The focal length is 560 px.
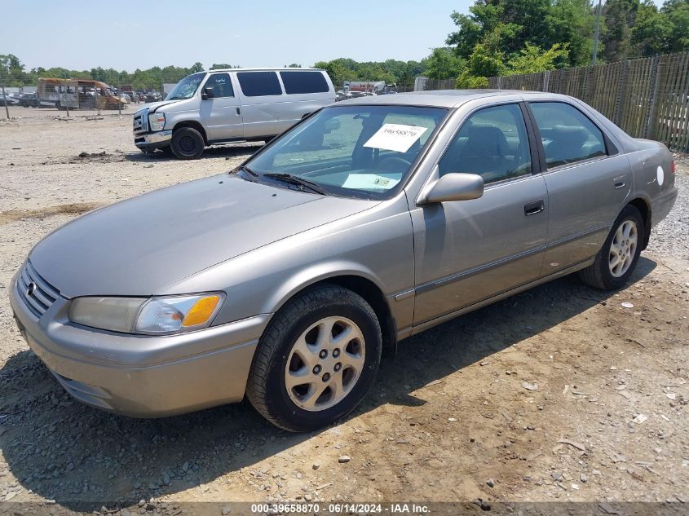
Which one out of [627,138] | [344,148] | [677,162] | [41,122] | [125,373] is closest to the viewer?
[125,373]

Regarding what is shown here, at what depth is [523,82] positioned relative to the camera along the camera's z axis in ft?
66.8

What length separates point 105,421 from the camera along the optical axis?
2.97 meters

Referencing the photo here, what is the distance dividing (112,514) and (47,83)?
152 ft

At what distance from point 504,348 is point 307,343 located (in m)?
1.66

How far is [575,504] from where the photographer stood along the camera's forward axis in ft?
7.94

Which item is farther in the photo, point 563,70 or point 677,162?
point 563,70

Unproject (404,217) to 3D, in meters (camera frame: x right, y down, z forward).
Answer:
(0.33, -0.22, 3.06)

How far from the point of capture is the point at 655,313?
14.2 feet

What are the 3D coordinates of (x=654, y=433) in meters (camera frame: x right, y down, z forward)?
(1.60, 0.90, 2.90)

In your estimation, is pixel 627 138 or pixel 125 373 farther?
pixel 627 138

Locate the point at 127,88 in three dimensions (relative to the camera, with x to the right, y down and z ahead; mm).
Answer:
(-21714, -16979, 56375)

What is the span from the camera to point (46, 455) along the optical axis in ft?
8.86

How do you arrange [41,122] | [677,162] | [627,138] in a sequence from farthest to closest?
[41,122] > [677,162] > [627,138]

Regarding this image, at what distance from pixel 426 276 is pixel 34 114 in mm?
36757

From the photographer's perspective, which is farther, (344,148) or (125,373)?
(344,148)

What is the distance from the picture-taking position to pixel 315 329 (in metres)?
2.79

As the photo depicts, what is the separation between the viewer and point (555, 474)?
2594 mm

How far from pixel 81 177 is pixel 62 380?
351 inches

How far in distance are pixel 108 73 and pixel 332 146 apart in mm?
51973

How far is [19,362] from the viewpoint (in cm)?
353

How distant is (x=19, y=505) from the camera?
239cm

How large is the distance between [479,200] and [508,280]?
63cm
